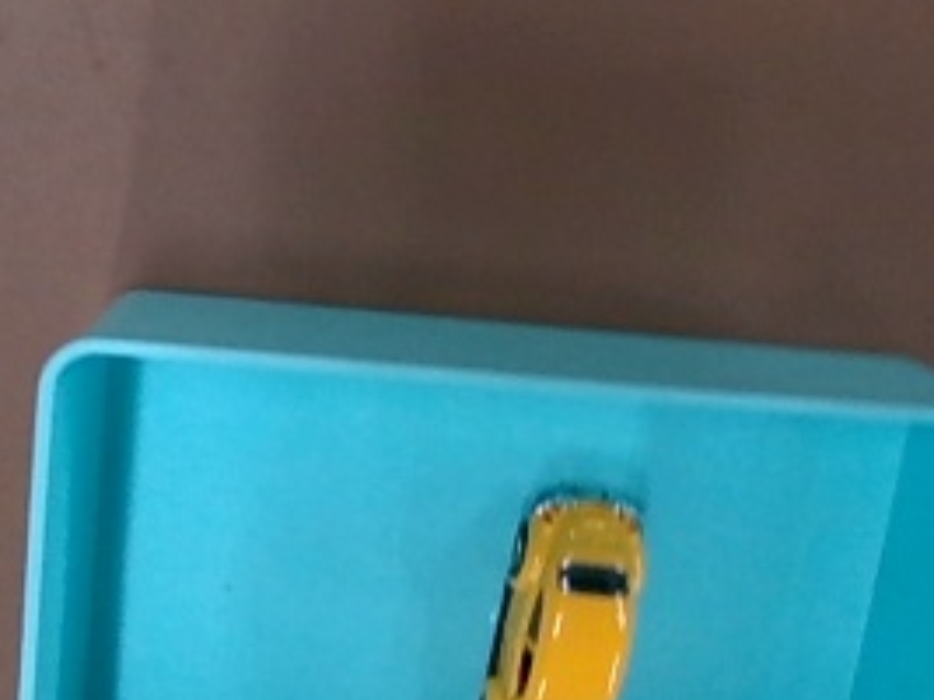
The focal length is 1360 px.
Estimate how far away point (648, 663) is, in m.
0.520
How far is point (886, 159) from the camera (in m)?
0.491
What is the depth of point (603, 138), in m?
0.470
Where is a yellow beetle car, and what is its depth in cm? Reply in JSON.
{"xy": [557, 659], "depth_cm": 46.8}
